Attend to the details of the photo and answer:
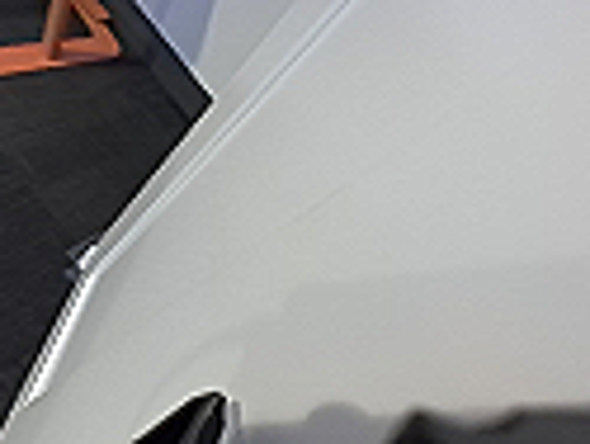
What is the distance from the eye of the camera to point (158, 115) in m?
1.073

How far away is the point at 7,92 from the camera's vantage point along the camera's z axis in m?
0.820

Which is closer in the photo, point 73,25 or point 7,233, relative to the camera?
point 7,233

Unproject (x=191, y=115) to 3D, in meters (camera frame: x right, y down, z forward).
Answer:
(-0.280, -0.285, 1.135)

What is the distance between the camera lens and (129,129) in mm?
988

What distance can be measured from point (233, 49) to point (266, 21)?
10.5cm

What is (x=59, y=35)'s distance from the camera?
883 mm

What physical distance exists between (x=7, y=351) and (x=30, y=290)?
0.105 meters

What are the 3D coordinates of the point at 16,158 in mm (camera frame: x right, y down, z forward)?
(-524, -120, 773)

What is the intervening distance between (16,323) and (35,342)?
43 mm

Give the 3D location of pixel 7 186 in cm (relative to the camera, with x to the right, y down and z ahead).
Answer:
(-52.1, -6.4, 74.0)

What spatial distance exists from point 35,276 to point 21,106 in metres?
0.362

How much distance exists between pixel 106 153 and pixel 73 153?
0.236 feet

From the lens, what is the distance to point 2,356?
2.052ft

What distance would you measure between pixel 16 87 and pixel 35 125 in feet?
0.297

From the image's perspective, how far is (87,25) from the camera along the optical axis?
1.023m

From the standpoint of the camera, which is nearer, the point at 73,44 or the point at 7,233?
the point at 7,233

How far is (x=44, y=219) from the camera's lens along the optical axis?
76.0 centimetres

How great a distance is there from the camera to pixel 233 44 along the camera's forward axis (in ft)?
3.194

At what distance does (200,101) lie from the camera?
1.101 metres
